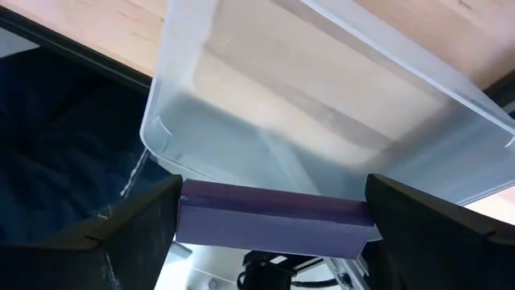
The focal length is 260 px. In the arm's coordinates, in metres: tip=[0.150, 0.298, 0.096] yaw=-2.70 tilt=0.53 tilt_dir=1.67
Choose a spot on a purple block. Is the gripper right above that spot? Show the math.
Purple block: pixel (273, 217)
Going straight down, the gripper lands at: (281, 188)
Gap right in the image ≈ -0.001 m
Gap up in the image ≈ 0.004 m
Image right, in the arm's axes = (cos(yaw), sin(yaw)) = (cos(-2.70), sin(-2.70)) = (-0.904, -0.427)
Image up, in the arm's axes = (-sin(yaw), cos(yaw)) = (0.427, -0.904)
Move = gap right * image right + gap up * image up = -0.001 * (-0.904, -0.427) + 0.004 * (0.427, -0.904) = (0.003, -0.003) m
Target = tip + move = (0.150, 0.298) + (0.003, -0.003) = (0.153, 0.295) m
Distance to move = sqrt(0.003^2 + (-0.003)^2) = 0.004 m
Lined up (within 0.02 m)? 0.004 < 0.02, so yes
